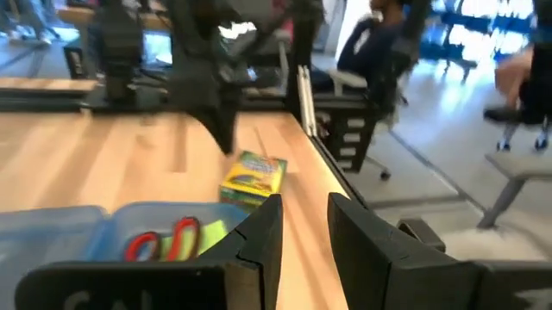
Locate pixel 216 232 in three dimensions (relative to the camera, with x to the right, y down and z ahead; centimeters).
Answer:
(-6.6, 8.0, 29.6)

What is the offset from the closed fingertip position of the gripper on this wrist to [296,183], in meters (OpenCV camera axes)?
(0.017, 0.022, 0.329)

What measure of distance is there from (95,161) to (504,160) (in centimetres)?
94.1

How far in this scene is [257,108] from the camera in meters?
0.65

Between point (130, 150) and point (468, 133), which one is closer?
point (130, 150)

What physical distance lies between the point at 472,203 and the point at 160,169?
7.370ft

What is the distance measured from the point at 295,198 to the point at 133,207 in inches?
8.33

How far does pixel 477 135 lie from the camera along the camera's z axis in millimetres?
3104

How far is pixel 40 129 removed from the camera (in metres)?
0.47

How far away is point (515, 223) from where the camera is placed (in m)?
0.64

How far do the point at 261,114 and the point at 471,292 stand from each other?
0.62m

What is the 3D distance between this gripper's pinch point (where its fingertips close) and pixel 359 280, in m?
0.04

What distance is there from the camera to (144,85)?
607mm

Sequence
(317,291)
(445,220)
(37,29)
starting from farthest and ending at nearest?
(37,29) > (445,220) > (317,291)

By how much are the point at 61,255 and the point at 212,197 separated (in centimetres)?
17.3

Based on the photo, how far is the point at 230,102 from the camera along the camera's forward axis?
347mm

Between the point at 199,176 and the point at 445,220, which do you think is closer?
the point at 199,176

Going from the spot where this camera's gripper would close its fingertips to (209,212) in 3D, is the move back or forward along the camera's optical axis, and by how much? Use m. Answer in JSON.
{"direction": "forward", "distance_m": 0.205}

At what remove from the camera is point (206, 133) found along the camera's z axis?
53.6 cm

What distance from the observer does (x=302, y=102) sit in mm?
611

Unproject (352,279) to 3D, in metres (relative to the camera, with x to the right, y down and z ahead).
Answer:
(0.021, 0.035, 0.080)

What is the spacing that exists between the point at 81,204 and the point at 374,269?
1.275ft

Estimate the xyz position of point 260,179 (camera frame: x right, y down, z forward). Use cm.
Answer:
(-2.5, 3.1, 38.9)

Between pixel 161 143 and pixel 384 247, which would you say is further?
pixel 161 143

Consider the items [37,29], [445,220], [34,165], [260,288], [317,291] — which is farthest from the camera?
[37,29]

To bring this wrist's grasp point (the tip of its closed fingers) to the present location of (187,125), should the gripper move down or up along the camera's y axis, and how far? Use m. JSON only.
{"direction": "up", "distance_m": 0.084}

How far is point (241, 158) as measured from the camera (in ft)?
1.39
